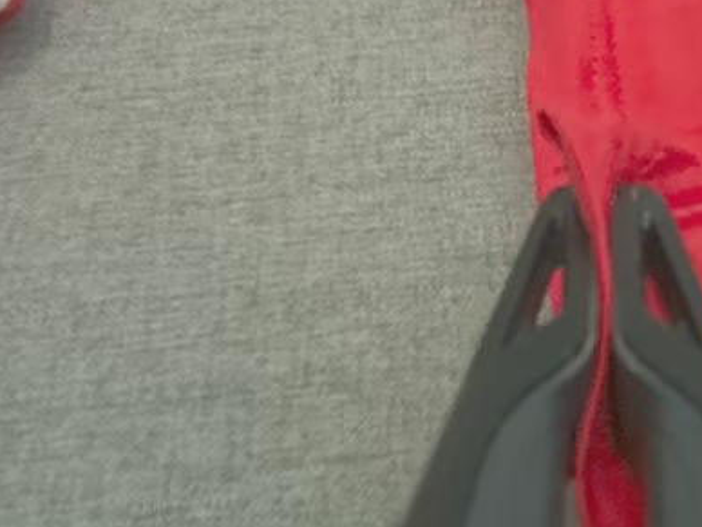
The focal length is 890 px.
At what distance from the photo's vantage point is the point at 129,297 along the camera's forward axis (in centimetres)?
14.7

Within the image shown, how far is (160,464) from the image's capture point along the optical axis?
0.436 ft

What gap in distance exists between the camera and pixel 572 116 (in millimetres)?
128

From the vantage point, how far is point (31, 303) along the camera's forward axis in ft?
0.494

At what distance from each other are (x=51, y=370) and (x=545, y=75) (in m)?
0.087

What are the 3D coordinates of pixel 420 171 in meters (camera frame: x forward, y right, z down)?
(0.148, 0.012, -0.015)

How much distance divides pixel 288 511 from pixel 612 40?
0.291 ft

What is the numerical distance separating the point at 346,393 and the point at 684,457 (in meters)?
0.069

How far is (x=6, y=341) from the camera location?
148mm

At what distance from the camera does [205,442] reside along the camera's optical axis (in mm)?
133

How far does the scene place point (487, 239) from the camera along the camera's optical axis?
5.46 inches

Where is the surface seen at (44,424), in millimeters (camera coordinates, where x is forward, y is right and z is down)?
(140, -41, 22)

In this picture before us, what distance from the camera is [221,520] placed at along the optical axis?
12.7 centimetres

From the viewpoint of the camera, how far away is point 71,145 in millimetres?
165

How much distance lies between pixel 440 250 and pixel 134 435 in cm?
5.0

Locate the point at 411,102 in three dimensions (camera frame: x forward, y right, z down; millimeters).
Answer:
(156, 11, -28)
